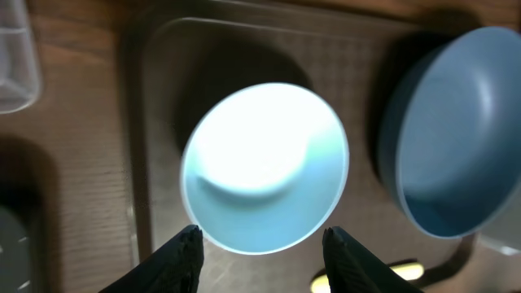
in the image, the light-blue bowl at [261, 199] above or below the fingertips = above
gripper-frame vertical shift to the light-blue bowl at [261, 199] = down by 6.8cm
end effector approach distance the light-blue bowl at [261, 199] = 11.3cm
